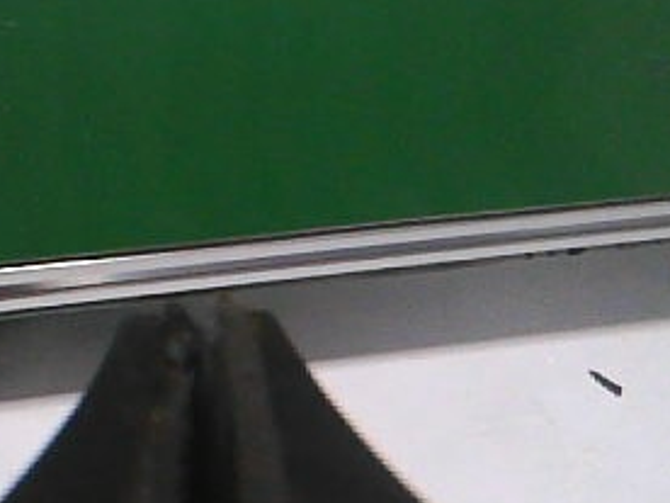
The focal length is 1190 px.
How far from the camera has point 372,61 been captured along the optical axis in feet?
1.396

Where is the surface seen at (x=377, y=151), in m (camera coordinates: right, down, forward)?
(0.014, -0.033, 0.398)

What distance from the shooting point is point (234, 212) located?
14.59 inches

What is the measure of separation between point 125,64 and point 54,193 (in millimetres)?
64

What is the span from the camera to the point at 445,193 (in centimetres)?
39.1

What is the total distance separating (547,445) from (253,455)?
0.342 metres

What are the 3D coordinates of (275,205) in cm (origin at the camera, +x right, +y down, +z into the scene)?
(-1.9, -1.4, 37.6)

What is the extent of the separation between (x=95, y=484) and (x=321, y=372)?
0.342m

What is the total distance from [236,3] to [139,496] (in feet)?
1.205

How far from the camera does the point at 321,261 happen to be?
15.07 inches

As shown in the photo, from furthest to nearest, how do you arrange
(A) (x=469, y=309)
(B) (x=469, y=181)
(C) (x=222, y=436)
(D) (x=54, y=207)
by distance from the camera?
1. (A) (x=469, y=309)
2. (B) (x=469, y=181)
3. (D) (x=54, y=207)
4. (C) (x=222, y=436)

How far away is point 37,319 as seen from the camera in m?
0.417

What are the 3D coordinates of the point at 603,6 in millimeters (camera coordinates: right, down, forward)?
(102, -94, 465)

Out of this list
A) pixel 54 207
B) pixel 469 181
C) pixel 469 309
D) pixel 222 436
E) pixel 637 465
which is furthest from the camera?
pixel 469 309

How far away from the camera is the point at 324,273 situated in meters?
0.389

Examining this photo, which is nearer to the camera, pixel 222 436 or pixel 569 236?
pixel 222 436

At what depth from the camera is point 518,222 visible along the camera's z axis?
39.3cm

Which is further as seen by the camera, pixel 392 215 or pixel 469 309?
pixel 469 309

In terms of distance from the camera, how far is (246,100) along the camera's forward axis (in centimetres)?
40.3

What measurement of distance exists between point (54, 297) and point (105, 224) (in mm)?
27

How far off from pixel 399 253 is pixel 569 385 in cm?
9.0

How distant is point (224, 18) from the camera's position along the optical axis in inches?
16.86

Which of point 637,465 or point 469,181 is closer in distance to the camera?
point 469,181
